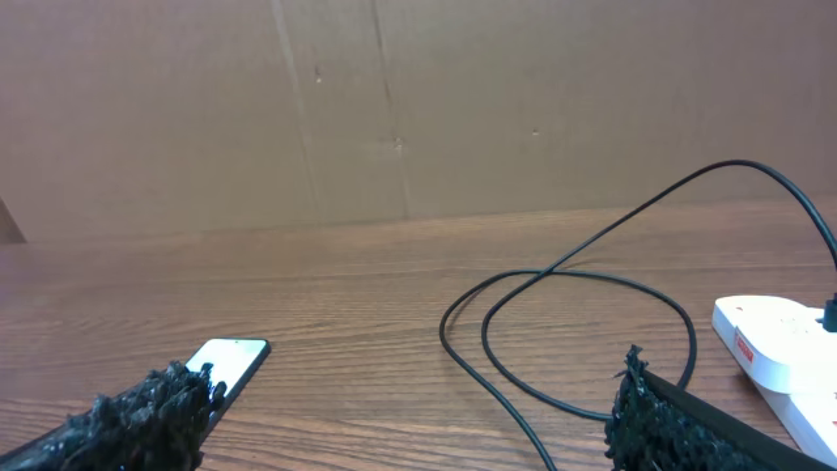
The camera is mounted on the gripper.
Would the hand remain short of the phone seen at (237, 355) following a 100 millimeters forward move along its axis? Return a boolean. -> true
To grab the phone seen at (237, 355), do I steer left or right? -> Looks like left.
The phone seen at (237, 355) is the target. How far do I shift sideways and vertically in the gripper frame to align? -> The gripper should go 172 millimeters to the left and 204 millimeters down.
